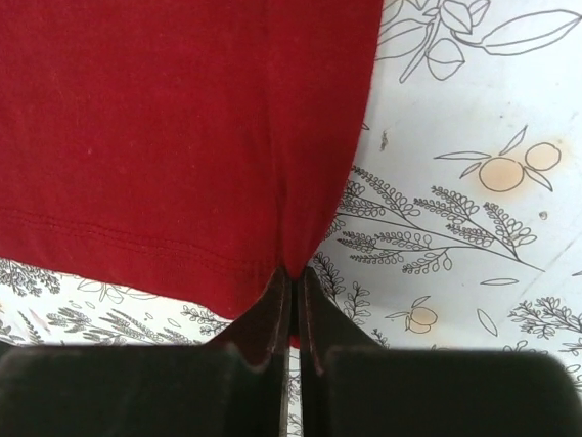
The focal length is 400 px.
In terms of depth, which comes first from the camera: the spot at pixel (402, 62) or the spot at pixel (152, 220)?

The spot at pixel (402, 62).

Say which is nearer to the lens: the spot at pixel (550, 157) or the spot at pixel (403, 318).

The spot at pixel (550, 157).

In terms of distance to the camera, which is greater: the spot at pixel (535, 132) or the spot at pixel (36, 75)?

The spot at pixel (36, 75).

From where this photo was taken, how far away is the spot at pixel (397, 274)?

13.9 centimeters.

